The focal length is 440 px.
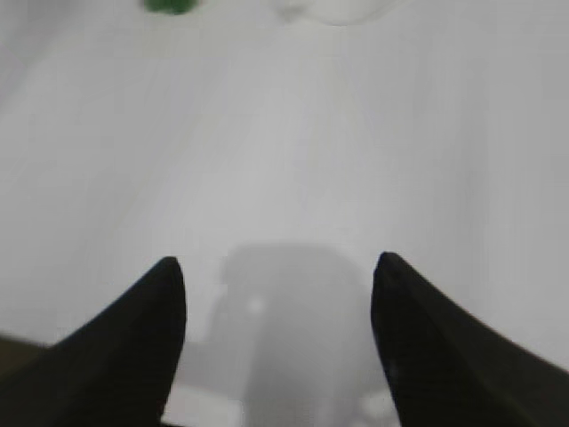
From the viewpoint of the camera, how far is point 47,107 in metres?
0.324

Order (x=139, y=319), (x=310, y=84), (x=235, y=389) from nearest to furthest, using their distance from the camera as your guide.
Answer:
(x=139, y=319) < (x=235, y=389) < (x=310, y=84)

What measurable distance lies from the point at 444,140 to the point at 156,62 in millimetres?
224

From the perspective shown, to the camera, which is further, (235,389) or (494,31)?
(494,31)

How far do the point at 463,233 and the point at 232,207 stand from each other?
146mm

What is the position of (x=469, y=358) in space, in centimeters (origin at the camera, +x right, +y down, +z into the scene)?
(3.0, 2.6, 7.2)

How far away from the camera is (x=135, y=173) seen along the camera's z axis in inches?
11.65

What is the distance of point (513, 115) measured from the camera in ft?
1.023

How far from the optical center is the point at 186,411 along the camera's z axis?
230 millimetres

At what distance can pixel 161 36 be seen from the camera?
35.6 centimetres

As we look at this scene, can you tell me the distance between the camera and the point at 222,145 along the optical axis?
12.01 inches

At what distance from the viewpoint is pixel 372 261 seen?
0.870 ft

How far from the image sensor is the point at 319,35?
35.2 cm

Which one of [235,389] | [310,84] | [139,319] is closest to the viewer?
[139,319]

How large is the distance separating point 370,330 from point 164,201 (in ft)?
0.497

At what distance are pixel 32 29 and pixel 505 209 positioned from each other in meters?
0.389

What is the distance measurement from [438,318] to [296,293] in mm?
178

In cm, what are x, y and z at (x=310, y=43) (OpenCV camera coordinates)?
(1.9, -12.3, 34.8)

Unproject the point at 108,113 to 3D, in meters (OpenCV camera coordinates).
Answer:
(-0.130, -0.061, 0.320)

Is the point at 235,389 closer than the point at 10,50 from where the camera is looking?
Yes

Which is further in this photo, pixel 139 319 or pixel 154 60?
pixel 154 60

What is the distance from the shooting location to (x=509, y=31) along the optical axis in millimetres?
349

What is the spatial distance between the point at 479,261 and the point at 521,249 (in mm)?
28
